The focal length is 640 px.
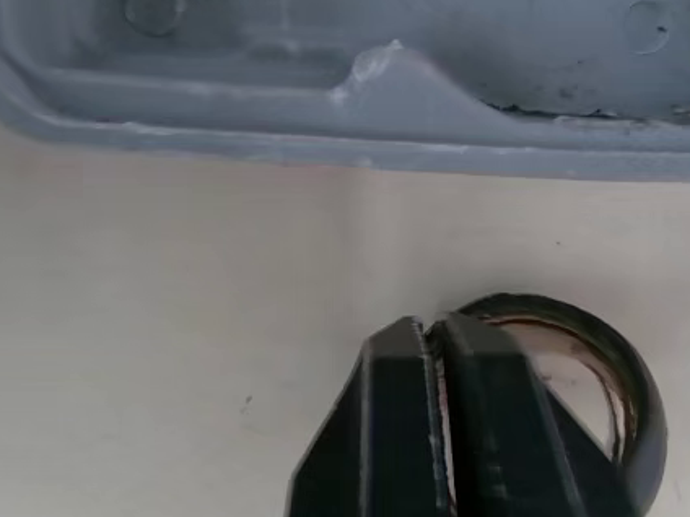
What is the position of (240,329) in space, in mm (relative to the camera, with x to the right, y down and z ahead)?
(-18, 13, 112)

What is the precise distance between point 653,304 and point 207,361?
80mm

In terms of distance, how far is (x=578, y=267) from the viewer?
11.0cm

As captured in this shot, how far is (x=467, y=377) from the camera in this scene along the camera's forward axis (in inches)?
2.98

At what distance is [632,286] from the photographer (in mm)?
110

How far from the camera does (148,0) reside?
0.10m

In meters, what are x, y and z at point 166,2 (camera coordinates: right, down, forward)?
(-0.028, -0.040, 0.102)

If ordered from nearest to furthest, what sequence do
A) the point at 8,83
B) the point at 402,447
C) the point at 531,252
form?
the point at 402,447, the point at 8,83, the point at 531,252

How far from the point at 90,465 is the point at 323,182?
0.07 m

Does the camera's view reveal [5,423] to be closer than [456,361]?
No

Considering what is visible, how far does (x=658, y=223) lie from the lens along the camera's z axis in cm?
11.0

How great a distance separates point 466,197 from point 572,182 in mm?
19

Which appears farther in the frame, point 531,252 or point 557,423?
point 531,252

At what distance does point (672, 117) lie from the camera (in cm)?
10.6

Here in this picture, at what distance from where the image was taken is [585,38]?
0.10 m

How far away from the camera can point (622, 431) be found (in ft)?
0.34

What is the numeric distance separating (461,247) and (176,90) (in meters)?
0.05

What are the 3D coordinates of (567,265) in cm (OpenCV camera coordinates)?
(3.9, 0.1, 11.0)

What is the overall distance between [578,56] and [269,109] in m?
0.05

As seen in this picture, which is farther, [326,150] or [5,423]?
[5,423]

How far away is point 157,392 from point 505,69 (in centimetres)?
8.1

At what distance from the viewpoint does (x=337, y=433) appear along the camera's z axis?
0.226 feet

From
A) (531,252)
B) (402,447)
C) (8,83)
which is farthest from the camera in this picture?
(531,252)
